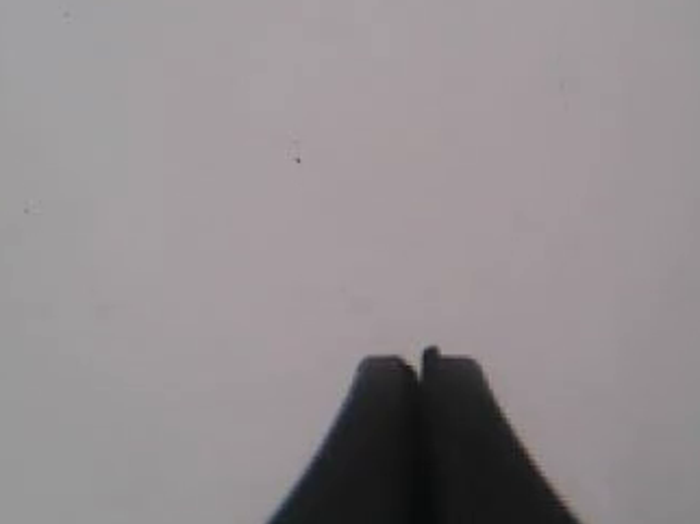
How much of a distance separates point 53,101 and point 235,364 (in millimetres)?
126

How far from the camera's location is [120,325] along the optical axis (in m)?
0.29

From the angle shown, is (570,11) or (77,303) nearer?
(77,303)

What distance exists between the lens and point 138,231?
12.10 inches

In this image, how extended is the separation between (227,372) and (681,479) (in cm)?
11.1

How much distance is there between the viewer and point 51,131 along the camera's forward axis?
1.113ft

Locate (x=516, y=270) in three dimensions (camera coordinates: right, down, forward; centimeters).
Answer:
(4.4, 0.2, 28.5)

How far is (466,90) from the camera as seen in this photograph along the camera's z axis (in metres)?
0.34

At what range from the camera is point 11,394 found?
0.28m

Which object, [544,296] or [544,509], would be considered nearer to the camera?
[544,509]

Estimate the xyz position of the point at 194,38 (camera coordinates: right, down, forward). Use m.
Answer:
(-0.053, -0.077, 0.365)

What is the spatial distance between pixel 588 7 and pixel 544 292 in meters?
0.12

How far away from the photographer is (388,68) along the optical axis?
344 mm

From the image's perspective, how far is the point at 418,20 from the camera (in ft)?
1.18

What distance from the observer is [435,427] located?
0.10 meters

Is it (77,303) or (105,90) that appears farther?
(105,90)

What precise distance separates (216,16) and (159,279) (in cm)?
11.8

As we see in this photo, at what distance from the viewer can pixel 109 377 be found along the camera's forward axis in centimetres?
27.7

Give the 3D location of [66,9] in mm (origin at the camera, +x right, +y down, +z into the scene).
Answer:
(-101, -90, 382)

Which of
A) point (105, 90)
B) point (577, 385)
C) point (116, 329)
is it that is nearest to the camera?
point (577, 385)

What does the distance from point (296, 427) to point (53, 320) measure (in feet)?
0.25

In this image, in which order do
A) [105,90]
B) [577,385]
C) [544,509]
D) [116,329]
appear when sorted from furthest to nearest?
[105,90] > [116,329] > [577,385] > [544,509]

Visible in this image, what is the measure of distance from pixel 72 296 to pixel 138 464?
5.7 centimetres
